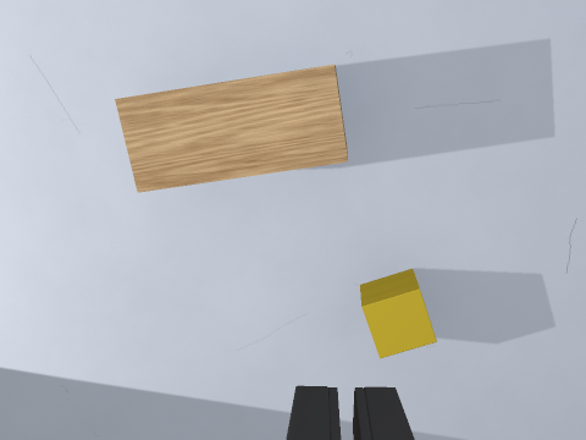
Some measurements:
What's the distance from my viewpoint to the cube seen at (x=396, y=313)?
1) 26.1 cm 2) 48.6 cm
1
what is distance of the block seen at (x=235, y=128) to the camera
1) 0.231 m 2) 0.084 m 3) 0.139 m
1
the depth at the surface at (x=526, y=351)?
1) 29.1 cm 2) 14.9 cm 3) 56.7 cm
1
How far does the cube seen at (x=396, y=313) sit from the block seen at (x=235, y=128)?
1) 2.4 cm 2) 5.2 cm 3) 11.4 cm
3
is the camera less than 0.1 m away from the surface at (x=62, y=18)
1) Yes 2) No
2
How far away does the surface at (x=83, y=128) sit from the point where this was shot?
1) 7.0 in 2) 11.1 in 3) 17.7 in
2
